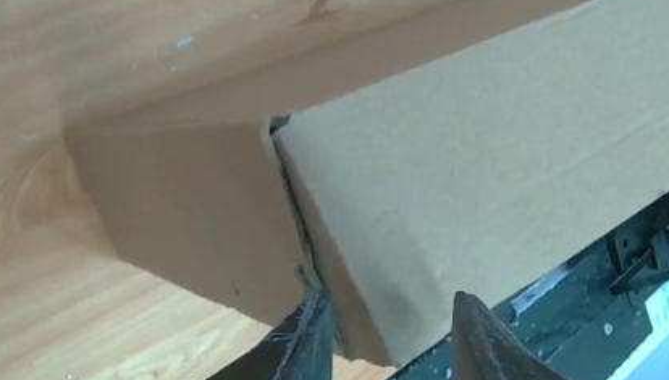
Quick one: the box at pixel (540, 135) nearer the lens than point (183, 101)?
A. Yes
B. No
A
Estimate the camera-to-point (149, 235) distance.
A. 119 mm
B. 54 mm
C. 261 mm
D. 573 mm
C
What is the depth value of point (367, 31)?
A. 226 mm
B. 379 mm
B
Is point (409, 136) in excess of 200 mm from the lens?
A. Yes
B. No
B
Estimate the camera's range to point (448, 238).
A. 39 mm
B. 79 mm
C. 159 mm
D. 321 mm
C
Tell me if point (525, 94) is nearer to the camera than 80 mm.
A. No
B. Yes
A
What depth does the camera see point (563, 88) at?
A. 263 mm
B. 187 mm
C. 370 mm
B
